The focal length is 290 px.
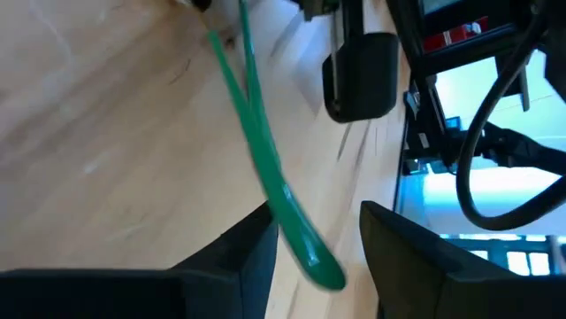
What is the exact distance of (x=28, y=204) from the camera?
0.093 metres

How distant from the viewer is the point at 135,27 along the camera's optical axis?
129 millimetres

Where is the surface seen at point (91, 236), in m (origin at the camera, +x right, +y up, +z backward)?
(-0.073, -0.028, -0.106)

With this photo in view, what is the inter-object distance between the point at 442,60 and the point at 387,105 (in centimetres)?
49.2

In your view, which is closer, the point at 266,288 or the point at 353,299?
the point at 266,288

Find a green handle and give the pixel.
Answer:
(274, 190)

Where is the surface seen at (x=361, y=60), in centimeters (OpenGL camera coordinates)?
(3.6, 4.8, -13.4)

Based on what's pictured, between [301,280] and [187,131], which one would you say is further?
[301,280]

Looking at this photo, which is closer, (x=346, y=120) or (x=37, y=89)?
(x=37, y=89)

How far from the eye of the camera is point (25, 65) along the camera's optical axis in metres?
0.097

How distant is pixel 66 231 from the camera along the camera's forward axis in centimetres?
10.0

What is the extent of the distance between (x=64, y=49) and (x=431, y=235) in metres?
0.139

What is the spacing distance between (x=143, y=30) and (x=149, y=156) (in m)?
0.059

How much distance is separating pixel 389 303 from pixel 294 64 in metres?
0.197

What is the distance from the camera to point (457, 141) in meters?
0.663

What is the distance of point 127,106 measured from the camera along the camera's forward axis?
12.2 centimetres

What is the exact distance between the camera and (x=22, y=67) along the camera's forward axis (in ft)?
0.315

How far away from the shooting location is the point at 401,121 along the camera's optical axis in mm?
459
